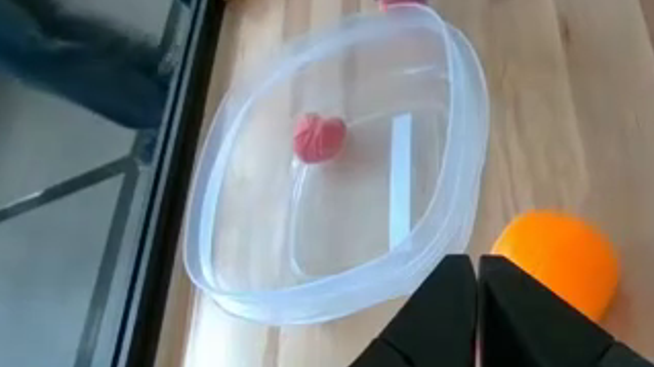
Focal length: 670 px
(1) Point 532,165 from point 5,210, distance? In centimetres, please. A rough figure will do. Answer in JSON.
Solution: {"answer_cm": 269}
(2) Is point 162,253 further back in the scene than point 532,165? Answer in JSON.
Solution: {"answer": true}
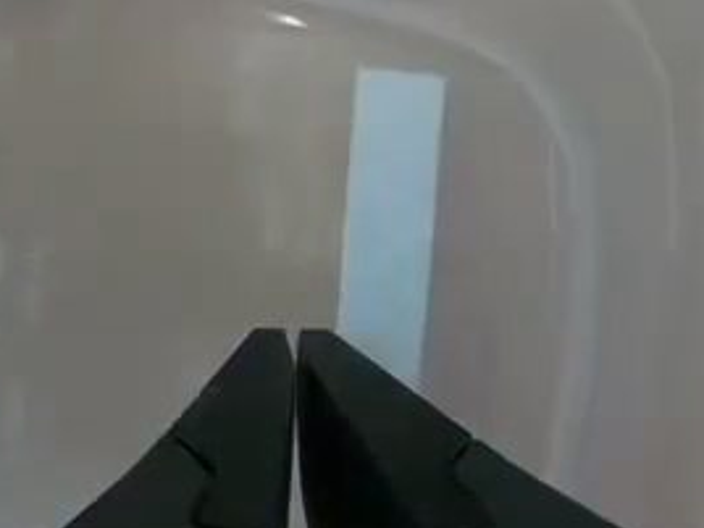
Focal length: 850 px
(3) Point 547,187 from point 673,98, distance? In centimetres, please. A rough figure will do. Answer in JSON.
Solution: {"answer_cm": 3}
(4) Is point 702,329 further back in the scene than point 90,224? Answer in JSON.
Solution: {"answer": true}
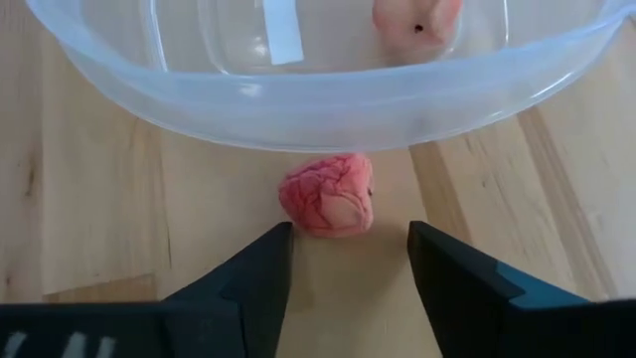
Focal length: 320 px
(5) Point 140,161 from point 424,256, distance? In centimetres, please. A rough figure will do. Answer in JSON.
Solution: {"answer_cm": 10}
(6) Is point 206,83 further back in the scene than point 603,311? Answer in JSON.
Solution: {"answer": true}
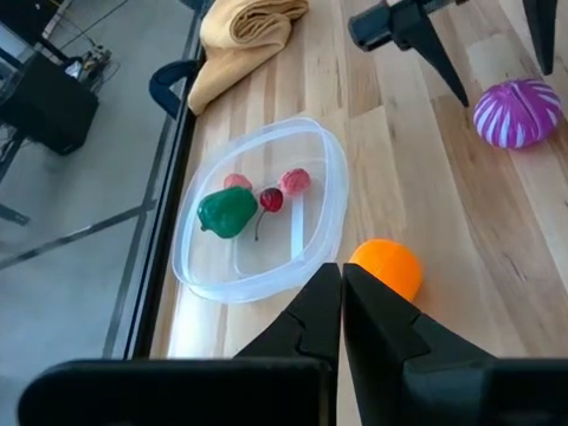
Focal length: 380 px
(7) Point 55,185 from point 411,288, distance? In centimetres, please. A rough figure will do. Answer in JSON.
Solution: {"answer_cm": 343}
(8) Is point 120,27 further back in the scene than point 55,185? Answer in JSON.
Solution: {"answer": true}
